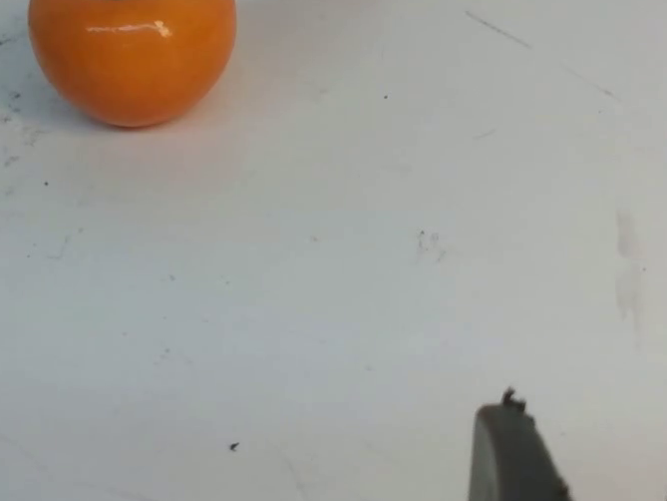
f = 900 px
### Which is closer to where the photo was taken from, the surface at (354, 326) or the surface at (200, 151)?
The surface at (354, 326)

### Farther one, the surface at (581, 185) or the surface at (657, 38)?
The surface at (657, 38)

### How much distance separates the camera from the surface at (12, 113)? Use millimetres.
366 mm

